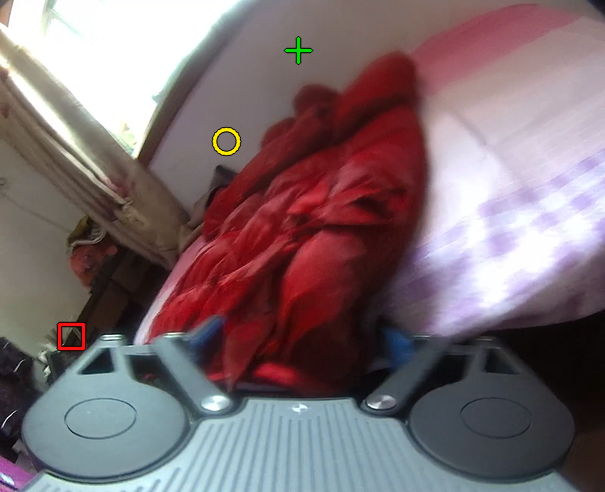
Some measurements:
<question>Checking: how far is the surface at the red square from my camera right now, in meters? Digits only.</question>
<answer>0.920</answer>
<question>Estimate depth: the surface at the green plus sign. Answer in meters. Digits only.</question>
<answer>0.531</answer>
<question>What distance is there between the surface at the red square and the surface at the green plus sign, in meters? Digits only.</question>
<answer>1.388</answer>
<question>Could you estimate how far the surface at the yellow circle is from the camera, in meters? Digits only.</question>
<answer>0.787</answer>
